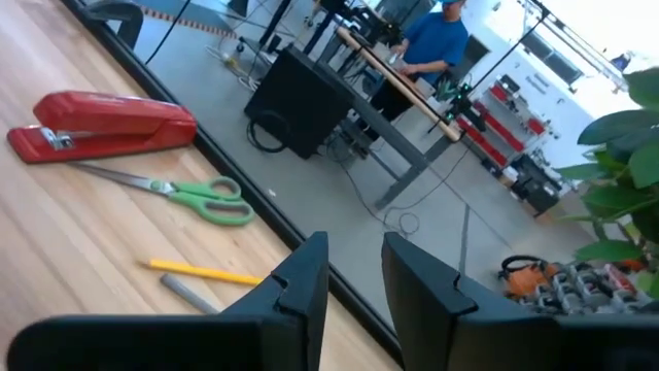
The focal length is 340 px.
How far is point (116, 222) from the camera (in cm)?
31.3
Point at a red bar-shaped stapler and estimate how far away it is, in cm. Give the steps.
Pixel: (97, 125)
Edge pixels: (98, 93), (104, 155)
Size in pixels = √((104 - 98)² + (155 - 93)²) = 62 px
Real size ≈ 6.3 cm
Distance from the camera = focal length · real size / size in pixels = 340 · 6.3 / 62 = 34.5 cm
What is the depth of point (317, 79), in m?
2.159
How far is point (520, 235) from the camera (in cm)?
456.0
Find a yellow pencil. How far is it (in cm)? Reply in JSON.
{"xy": [175, 267], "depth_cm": 31.3}
